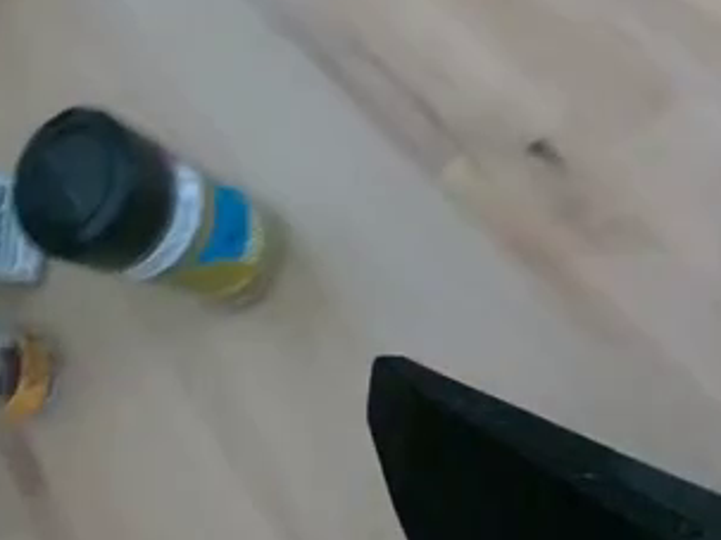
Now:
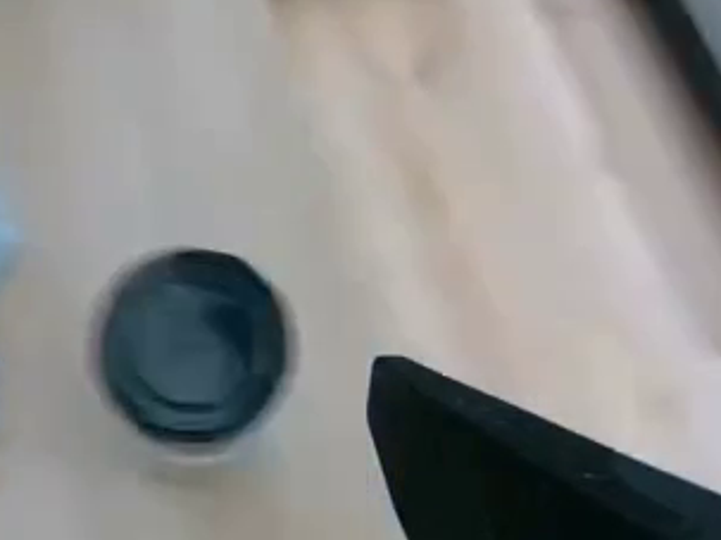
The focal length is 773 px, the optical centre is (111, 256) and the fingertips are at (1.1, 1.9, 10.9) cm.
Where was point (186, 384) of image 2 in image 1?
[80, 205]
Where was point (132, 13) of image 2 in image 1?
out of view
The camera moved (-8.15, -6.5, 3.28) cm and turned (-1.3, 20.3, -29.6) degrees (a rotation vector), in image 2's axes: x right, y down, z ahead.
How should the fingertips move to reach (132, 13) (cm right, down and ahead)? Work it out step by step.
Same point in image 1: out of view, so can't triangulate
Depth ≈ 32.9 cm
Right of the camera = (x - centre x) × depth / focal length = (132 - 111) × 32.9 / 773 = 0.9 cm
Down from the camera = (y - centre y) × depth / focal length = (13 - 256) × 32.9 / 773 = -10.3 cm
Offset = (right, down, depth) - fingertips = (0.9, -10.3, 32.9) - (1.1, 1.9, 10.9) = (-0.2, -12.2, 22.0) cm
Would closing now pinch that exact spot? no
